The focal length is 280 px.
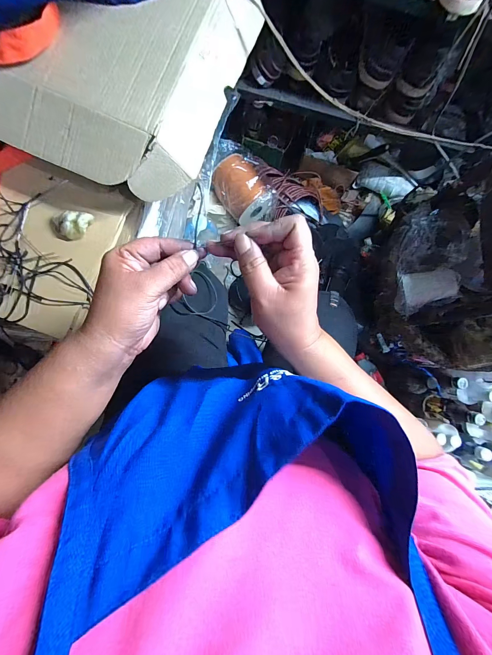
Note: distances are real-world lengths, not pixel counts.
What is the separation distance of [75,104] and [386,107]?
0.637 m

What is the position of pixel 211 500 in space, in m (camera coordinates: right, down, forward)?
(-0.020, 0.104, 0.169)

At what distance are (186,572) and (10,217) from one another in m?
0.432

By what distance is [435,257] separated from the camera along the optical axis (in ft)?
1.739

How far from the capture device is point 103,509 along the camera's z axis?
0.174 m

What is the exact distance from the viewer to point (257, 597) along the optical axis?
15.1 centimetres

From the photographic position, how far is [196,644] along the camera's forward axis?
0.131 metres

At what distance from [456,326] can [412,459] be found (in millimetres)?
522

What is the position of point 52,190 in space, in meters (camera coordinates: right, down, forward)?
(-0.255, -0.181, 0.373)

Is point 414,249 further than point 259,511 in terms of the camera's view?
Yes

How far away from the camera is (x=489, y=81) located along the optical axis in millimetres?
694

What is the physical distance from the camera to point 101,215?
0.379 m

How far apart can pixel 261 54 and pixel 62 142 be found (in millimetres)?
481

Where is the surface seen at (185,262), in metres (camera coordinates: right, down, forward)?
(-0.053, -0.057, 0.248)

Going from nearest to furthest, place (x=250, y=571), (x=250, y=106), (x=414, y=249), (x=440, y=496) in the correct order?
1. (x=250, y=571)
2. (x=440, y=496)
3. (x=414, y=249)
4. (x=250, y=106)

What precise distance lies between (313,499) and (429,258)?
0.520 metres

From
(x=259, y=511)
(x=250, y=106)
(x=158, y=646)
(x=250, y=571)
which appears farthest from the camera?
(x=250, y=106)

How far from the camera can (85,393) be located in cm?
24.0

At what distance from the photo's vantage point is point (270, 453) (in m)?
0.173

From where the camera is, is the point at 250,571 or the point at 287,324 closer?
the point at 250,571

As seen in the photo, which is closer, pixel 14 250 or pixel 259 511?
pixel 259 511

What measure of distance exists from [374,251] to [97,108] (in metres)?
0.709

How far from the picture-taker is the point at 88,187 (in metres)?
0.380
